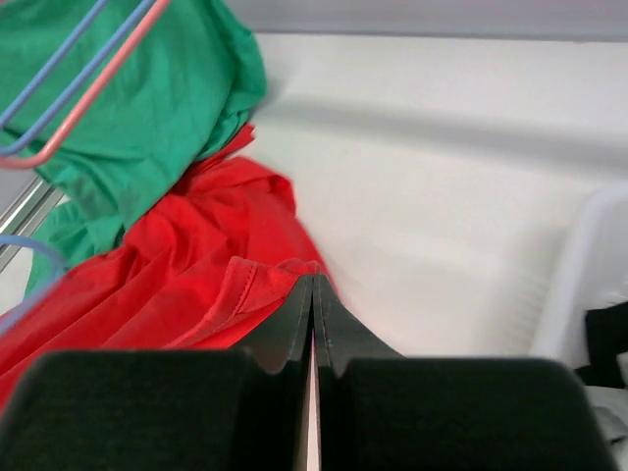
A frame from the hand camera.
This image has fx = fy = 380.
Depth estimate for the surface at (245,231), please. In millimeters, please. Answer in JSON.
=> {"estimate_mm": 421}
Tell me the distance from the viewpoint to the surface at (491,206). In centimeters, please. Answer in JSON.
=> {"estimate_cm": 39.1}
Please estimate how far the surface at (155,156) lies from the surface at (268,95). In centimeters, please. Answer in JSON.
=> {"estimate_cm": 21.9}
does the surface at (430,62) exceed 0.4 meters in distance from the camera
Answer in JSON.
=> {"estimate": true}
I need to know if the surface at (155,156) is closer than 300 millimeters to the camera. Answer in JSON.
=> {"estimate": false}
